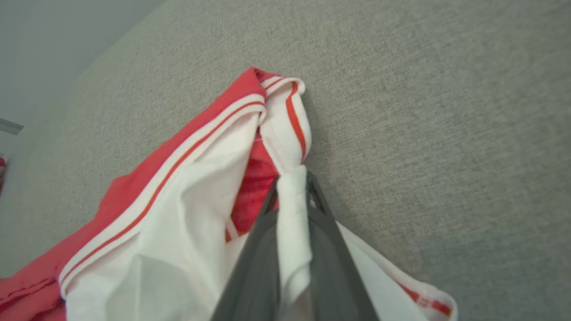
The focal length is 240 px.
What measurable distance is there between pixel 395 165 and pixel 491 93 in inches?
2.00

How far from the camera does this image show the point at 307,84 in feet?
0.46

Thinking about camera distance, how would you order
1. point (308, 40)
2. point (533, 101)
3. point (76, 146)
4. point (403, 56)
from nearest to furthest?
point (533, 101), point (403, 56), point (308, 40), point (76, 146)

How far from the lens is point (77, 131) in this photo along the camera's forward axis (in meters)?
0.27

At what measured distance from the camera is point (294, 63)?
14.9 centimetres

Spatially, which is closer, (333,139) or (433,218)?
(433,218)

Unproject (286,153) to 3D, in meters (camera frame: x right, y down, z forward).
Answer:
(0.000, -0.003, 0.110)

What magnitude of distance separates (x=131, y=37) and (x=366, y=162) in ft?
1.10

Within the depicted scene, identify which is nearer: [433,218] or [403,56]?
[433,218]

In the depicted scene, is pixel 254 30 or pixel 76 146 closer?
pixel 254 30

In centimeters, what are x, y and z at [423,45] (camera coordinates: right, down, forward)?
(7.0, -5.8, 11.8)

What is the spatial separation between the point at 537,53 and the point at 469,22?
1.28 inches

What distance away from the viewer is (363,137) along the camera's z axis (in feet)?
0.39

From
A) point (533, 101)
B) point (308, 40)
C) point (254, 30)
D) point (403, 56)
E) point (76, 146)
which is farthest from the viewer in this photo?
point (76, 146)

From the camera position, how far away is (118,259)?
0.12 meters

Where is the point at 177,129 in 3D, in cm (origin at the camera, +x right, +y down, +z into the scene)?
(-8.3, -2.4, 18.0)

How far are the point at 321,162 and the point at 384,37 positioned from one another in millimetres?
78

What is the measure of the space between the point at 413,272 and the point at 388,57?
0.344 feet

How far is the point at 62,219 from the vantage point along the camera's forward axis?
8.83 inches

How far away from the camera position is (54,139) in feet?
0.97

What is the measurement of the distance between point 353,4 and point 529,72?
0.322 feet

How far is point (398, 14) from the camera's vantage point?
0.13m

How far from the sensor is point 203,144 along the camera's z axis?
11.9cm
